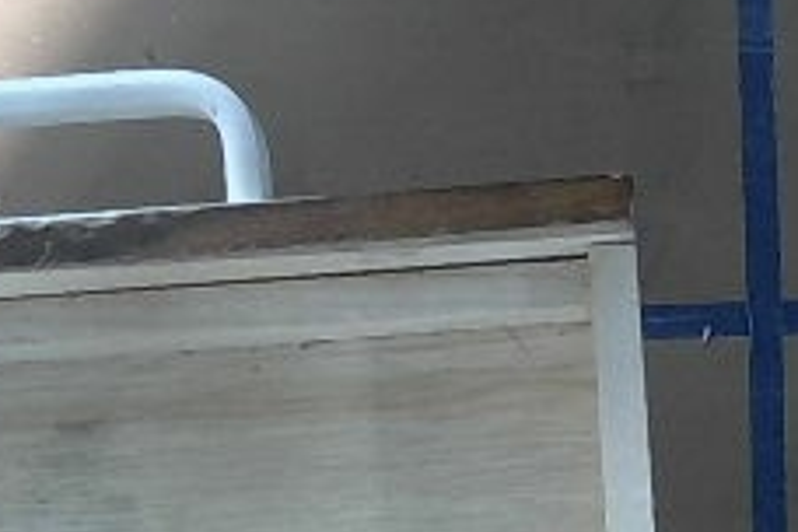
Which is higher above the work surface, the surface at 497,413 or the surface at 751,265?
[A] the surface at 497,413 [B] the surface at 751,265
A
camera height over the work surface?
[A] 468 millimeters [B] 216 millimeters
A
